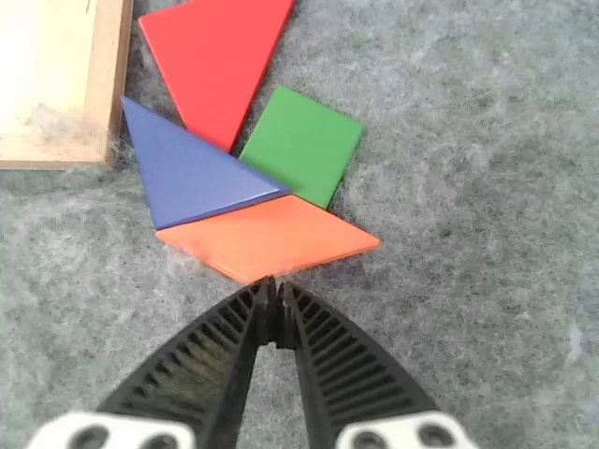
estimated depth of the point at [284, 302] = 12.2 cm.
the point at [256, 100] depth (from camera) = 15.8 cm.
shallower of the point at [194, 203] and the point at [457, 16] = The point at [194, 203].
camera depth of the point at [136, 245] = 14.5 cm.
